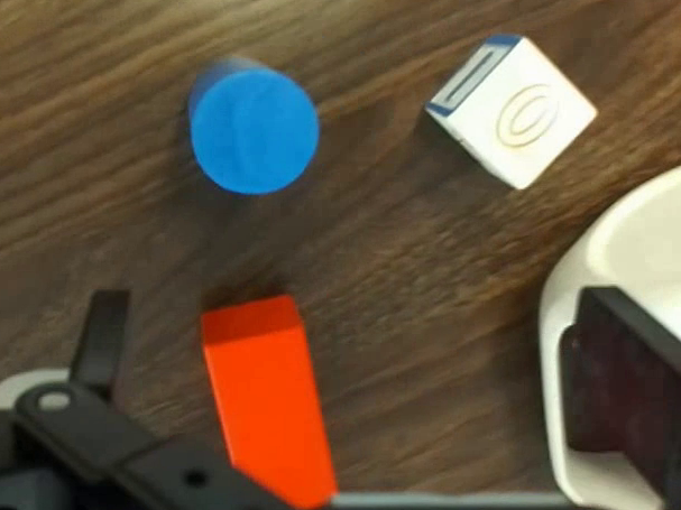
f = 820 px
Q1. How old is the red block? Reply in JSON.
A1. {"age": null, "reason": "can't tell from the photo"}

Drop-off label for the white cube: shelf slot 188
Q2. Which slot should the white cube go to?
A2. Shelf slot 188

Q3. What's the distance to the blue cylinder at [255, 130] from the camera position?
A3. 190 millimeters.

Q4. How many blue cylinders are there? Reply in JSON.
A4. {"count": 1}

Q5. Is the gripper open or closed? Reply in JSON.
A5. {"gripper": "open"}

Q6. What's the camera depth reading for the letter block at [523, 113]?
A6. 233 millimeters.

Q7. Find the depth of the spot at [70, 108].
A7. 238 millimeters.

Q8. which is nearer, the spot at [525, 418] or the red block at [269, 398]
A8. The red block at [269, 398].

